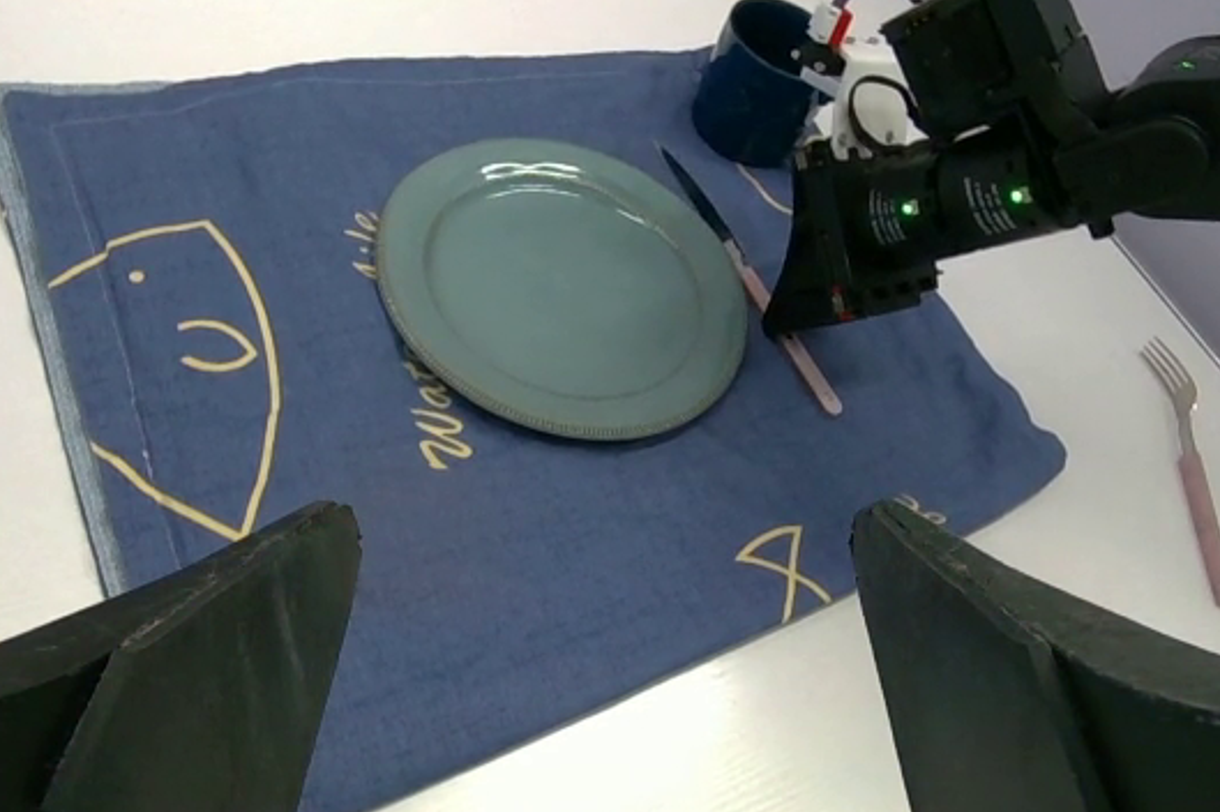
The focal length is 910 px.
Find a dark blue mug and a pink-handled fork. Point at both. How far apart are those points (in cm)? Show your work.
Dark blue mug: pixel (750, 77), depth ≈ 60.0 cm
Pink-handled fork: pixel (1193, 476), depth ≈ 63.3 cm
Gap across the image ≈ 41.7 cm
Depth gap = 63.3 - 60.0 = 3.3 cm
Distance = √(gap across the image² + depth gap²) = √(41.7² + 3.3²) = 41.8 cm
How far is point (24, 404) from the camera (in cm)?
39.2
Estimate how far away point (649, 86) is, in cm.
64.7
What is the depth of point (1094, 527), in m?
0.577
